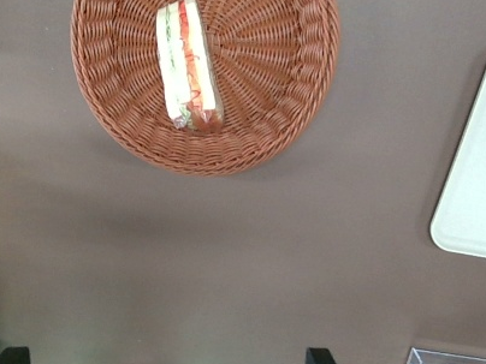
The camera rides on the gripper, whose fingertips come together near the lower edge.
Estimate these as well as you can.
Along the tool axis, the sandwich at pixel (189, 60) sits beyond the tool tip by 13.2 in.
